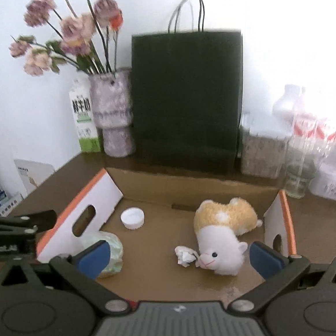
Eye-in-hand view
A string stretched from the surface at (29, 165) to the open box at (209, 185) would measure 111 cm.
Between the surface at (273, 79) and the open box at (209, 185), the lens is nearest to the open box at (209, 185).
The surface at (273, 79) lies at a distance from the surface at (254, 188) of about 30 cm.
The distance between the lens and the surface at (297, 265) is 7 cm.
Looking through the camera, the surface at (328, 168) is about 39 cm away.
From the viewpoint of this photo, the surface at (254, 188) is 34 cm away.
